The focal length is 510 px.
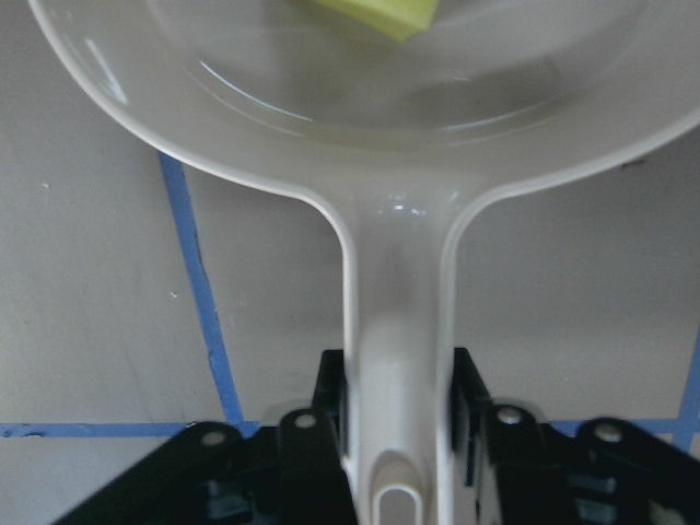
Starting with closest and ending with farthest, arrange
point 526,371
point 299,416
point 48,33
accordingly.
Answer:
point 299,416 → point 48,33 → point 526,371

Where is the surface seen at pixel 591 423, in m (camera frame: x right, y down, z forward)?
(0.049, 0.035, 0.108)

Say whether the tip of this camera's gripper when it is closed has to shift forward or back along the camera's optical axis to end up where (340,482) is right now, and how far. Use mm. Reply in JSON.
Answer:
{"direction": "back", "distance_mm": 77}

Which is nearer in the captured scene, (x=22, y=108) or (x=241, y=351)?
(x=22, y=108)

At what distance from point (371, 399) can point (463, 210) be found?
0.201 ft

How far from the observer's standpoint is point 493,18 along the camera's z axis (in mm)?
173

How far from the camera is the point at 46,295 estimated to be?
0.262 meters

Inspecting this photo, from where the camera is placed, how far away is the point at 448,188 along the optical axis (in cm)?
15.0

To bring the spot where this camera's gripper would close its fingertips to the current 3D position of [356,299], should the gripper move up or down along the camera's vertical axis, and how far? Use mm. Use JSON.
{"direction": "up", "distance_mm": 27}

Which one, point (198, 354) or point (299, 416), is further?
point (198, 354)

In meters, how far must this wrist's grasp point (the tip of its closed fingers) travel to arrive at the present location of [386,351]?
0.015

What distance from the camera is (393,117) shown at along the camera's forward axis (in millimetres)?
187

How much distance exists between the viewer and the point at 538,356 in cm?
25.3

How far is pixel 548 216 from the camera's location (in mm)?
223

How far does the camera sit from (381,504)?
0.497 feet

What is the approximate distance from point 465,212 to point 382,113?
0.061 metres

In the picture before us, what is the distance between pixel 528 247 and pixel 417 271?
0.100 m

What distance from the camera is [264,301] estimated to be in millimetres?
252

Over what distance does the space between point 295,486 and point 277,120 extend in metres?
0.138

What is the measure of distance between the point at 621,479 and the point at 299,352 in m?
0.184

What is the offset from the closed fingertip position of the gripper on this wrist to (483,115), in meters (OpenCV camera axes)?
(0.034, -0.091, 0.025)

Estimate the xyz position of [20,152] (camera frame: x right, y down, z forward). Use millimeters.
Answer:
(-153, -49, 230)

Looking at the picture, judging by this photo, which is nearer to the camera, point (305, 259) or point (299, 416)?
point (299, 416)

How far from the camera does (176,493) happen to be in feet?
0.291

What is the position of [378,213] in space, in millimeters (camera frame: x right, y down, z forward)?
(6, -14, 152)

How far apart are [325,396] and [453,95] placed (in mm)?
117

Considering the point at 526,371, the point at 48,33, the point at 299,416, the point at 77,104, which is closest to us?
the point at 299,416
